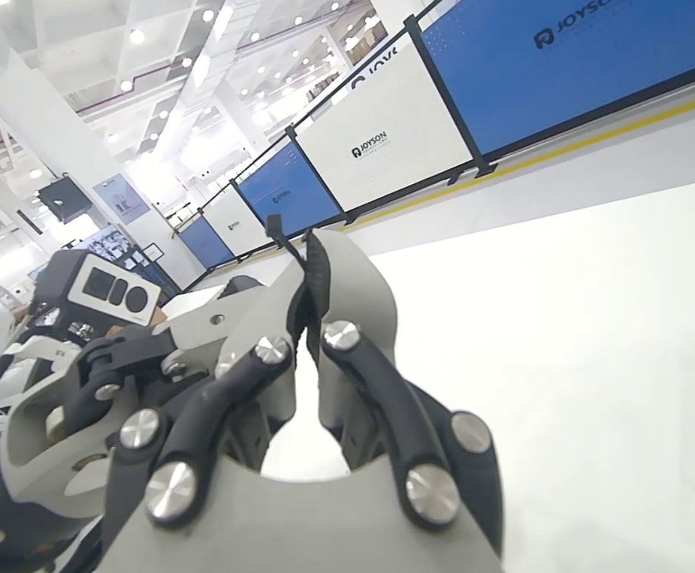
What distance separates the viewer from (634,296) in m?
0.30

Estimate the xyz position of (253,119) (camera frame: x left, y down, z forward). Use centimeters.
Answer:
(160.8, -286.3, 535.5)

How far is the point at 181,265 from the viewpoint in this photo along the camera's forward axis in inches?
153.11

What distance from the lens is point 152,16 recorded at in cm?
347.1

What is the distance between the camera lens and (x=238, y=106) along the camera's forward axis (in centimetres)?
521.8

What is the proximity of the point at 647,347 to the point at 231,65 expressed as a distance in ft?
20.35

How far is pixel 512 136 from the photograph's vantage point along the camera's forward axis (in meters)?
2.13

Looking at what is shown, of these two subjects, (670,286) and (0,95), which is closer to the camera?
(670,286)

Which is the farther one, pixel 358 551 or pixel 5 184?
pixel 5 184

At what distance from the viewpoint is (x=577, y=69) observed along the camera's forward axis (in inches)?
69.32

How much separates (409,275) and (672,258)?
30.3cm

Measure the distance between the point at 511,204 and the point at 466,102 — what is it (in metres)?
0.81

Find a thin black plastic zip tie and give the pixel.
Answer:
(275, 229)

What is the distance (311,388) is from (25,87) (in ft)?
12.54

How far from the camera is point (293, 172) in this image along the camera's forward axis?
10.922 ft

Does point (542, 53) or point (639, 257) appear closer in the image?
point (639, 257)

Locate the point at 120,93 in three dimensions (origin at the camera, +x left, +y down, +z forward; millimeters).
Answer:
(3118, -2660, 4205)

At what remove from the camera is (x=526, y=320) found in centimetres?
34.7
